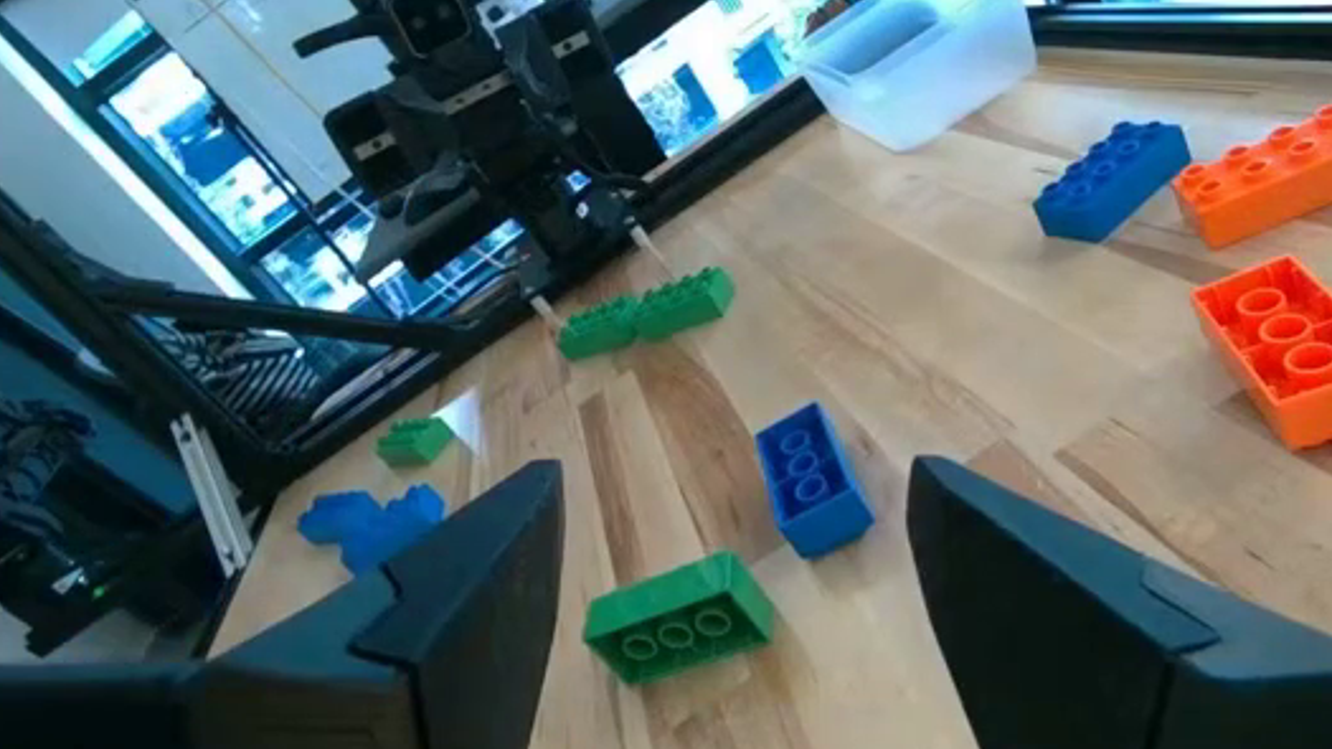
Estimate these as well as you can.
To fit around the green block at (678, 610), the fingers should spread 3.7 cm.
Measured from the camera, the green block at (678, 610) is 29.6 cm away.
Measured end to end, the green block at (678, 610) is approximately 6.9 cm.
The 3D distance between the green block at (678, 610) and the blue block at (808, 476) comes to 7.3 cm.
